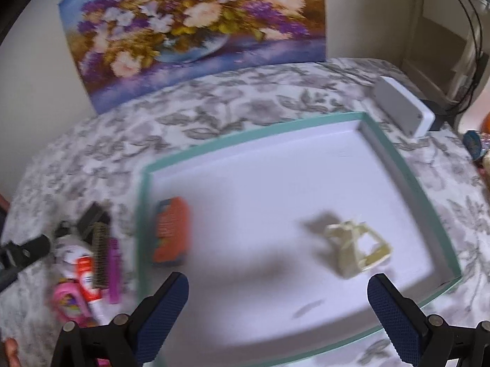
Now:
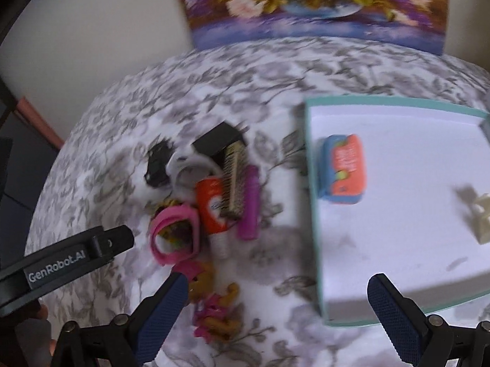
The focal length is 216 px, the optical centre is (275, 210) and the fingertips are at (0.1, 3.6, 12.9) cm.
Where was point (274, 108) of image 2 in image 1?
[134, 177]
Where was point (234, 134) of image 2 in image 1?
[100, 213]
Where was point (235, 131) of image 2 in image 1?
[100, 210]
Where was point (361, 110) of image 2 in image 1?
[201, 160]
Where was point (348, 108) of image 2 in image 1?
[188, 163]
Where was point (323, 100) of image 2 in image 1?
[163, 162]
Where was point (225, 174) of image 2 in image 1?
[93, 251]
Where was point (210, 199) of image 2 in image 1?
[82, 275]
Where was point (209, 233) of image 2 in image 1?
[89, 301]
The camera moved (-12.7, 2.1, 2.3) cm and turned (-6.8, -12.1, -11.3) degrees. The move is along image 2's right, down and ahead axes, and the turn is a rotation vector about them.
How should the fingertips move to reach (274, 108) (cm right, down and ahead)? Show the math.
Match in image 1: (134, 177)
Lens distortion: too large to triangulate
Depth ≈ 26.1 cm
Right of the camera ≈ -0.2 cm
Down from the camera ≈ -13.4 cm
From the fingertips = (right, down, depth) − fingertips = (-0.2, -13.4, 26.1) − (0.1, 3.6, 12.9) = (-0.3, -17.0, 13.2) cm
Is that point where the fingertips would close? no
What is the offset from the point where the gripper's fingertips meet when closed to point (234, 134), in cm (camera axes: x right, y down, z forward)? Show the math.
Match in image 1: (100, 213)
Lens distortion: too large to triangulate
Depth ≈ 22.1 cm
Right of the camera ≈ -4.5 cm
Down from the camera ≈ -8.2 cm
From the fingertips = (right, down, depth) − fingertips = (-4.5, -8.2, 22.1) − (0.1, 3.6, 12.9) = (-4.6, -11.8, 9.2) cm
Is that point where the fingertips would close? no
